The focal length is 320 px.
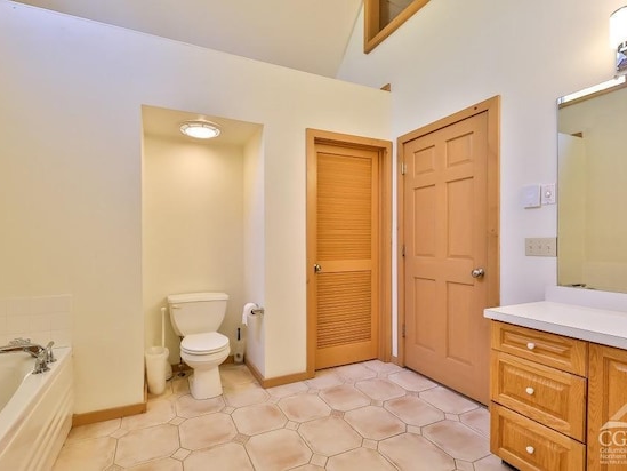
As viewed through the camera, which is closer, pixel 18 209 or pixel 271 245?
pixel 18 209

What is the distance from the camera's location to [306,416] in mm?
2088

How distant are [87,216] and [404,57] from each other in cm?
281

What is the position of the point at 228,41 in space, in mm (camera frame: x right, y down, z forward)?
(-869, -1977, 3269)

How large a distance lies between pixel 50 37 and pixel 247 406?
2631 mm

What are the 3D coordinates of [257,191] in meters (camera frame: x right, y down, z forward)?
(-0.46, -0.36, 2.62)

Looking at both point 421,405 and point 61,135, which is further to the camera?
point 421,405

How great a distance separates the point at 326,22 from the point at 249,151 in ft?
5.84

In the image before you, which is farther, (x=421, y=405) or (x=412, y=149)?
(x=412, y=149)

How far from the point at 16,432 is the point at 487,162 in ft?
9.12

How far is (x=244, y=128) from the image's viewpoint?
2.55 metres

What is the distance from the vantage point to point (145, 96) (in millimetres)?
2092

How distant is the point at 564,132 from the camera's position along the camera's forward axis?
1854 mm

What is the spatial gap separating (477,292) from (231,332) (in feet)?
6.79

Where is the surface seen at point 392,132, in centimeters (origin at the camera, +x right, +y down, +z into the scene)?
(71, -94, 299)

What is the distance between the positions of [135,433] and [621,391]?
2323 millimetres

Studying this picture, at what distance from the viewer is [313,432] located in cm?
192

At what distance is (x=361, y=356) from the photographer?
118 inches

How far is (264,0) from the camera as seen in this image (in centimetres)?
310

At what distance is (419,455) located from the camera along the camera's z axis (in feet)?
5.70

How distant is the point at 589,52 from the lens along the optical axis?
69.2 inches
